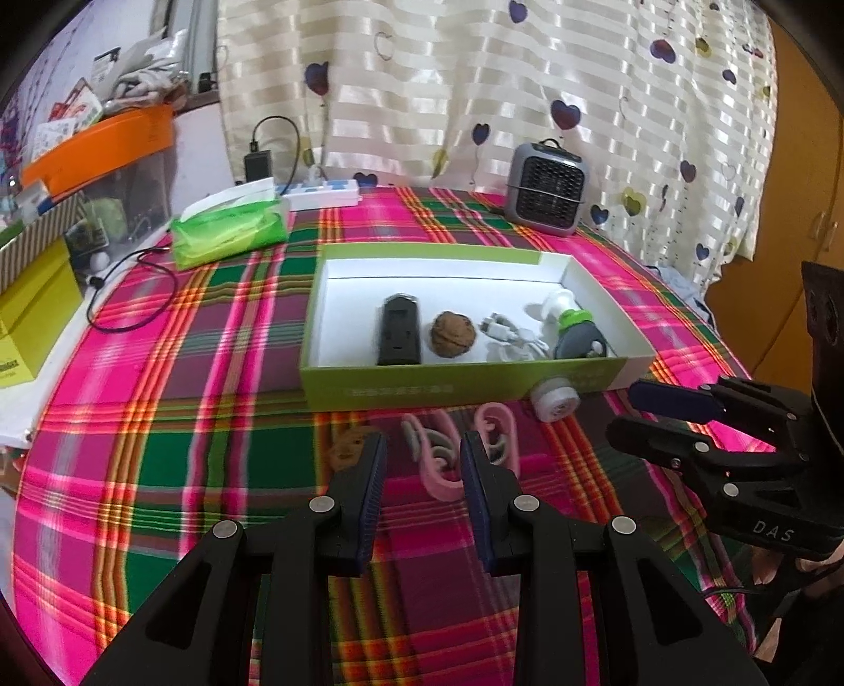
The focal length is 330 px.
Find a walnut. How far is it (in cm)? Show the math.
Pixel: (453, 342)
Edge pixels: (430, 328), (474, 343)
Span in the image = √((474 − 430)² + (343 − 328)²) = 46 px
Actual span ≈ 3.0 cm
Distance from the camera = focal length × actual span / span in the image = 330 × 3.0 / 46 = 21.5 cm
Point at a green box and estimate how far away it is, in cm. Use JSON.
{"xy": [464, 382], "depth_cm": 17.4}
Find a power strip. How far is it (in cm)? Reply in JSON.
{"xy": [322, 192], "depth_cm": 40.8}
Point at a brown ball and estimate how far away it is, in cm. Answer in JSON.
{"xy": [346, 446], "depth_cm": 14.1}
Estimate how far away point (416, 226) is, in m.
0.393
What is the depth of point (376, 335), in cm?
22.7
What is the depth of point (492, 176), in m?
0.546
